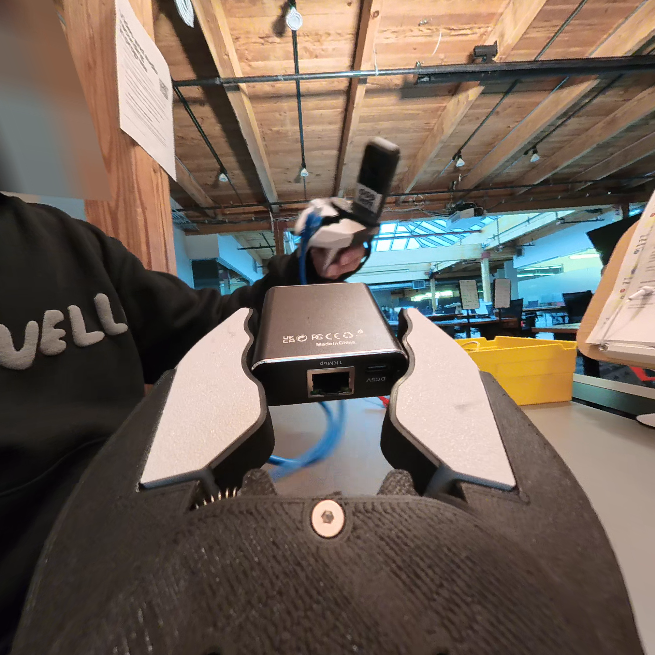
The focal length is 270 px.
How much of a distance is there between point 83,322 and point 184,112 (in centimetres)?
402.8

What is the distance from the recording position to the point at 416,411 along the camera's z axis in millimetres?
75

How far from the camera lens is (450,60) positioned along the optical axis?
2.771 metres

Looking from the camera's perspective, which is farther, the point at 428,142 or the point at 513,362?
the point at 428,142

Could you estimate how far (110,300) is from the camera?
0.356m

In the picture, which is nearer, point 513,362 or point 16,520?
point 16,520

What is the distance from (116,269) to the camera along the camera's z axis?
39.5 centimetres

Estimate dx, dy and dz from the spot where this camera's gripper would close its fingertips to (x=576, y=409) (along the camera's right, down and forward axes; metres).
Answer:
(0.391, 0.137, 0.288)

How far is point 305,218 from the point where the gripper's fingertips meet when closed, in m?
0.164

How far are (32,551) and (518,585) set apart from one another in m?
0.356

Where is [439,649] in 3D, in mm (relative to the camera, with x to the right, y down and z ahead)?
(15, 44, 37)

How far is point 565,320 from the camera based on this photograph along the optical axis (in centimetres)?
483.5

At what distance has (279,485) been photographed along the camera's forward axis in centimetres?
29.0

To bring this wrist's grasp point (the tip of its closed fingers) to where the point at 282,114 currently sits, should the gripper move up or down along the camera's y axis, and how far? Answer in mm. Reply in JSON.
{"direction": "up", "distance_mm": 2566}

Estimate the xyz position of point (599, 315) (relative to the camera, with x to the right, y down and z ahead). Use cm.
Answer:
(41.0, -1.8, 41.3)

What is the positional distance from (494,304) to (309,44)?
10.216 feet

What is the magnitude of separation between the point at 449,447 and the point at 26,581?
1.156 feet

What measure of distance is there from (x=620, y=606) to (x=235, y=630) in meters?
0.059

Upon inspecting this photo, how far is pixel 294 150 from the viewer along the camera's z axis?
157.14 inches

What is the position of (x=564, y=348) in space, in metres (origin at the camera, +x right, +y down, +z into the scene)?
(0.417, 0.037, 0.484)

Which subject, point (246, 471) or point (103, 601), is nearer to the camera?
point (103, 601)

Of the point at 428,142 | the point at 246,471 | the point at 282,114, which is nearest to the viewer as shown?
the point at 246,471

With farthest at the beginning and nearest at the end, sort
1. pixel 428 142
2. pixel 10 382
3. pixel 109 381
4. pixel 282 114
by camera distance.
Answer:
pixel 428 142
pixel 282 114
pixel 109 381
pixel 10 382

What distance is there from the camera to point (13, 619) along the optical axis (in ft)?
0.688

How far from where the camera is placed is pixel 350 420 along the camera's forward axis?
46.5 centimetres

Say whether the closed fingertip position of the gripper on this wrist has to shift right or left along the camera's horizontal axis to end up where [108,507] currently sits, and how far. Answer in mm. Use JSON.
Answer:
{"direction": "left", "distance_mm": 44}

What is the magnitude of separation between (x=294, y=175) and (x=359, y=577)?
17.479 ft
